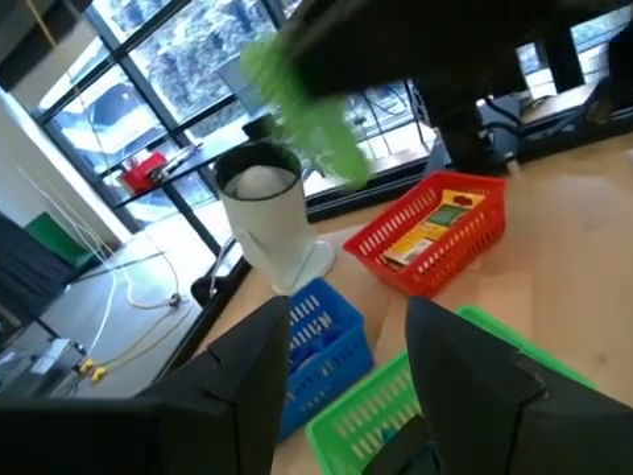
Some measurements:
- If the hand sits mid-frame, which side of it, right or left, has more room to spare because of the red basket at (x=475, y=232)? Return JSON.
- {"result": "left"}
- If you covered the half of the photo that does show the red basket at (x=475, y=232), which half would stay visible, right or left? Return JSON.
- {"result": "left"}
